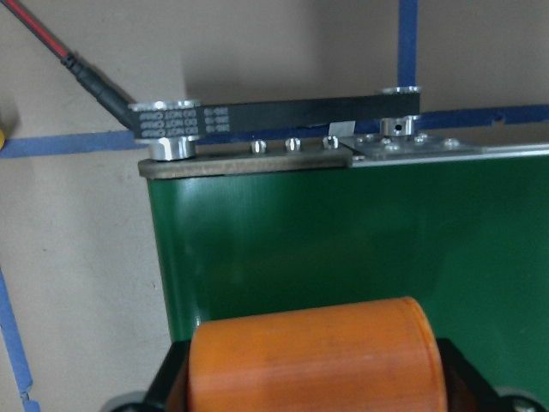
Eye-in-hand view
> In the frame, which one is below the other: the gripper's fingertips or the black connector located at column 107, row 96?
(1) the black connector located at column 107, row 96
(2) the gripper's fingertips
2
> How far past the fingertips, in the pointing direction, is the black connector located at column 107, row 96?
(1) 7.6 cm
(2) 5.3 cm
2
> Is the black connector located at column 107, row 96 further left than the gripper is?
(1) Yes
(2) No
1
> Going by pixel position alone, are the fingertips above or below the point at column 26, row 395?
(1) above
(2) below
1
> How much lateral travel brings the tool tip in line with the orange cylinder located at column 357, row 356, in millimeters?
right: 13 mm
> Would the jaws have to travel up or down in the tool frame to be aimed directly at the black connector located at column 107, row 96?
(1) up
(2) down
1
